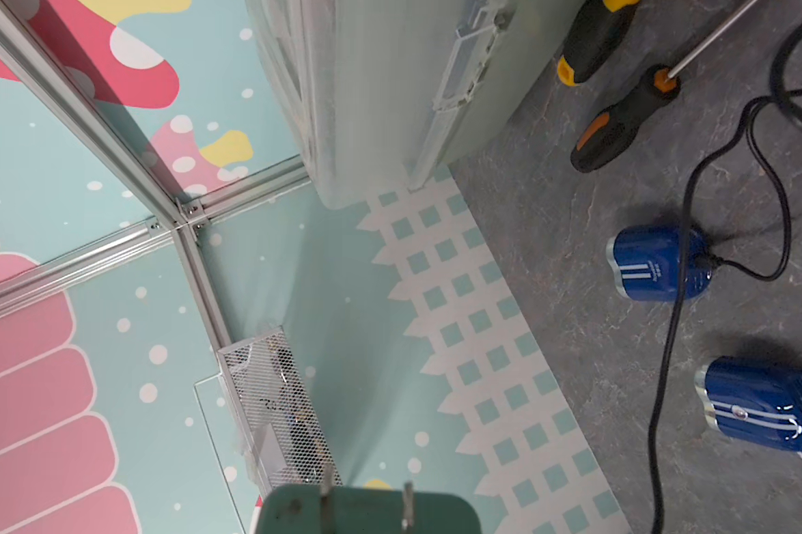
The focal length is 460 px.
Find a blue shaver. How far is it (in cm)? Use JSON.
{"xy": [766, 405], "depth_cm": 29.2}
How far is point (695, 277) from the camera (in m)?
0.32
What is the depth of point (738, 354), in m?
0.33
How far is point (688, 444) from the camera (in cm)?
42.7
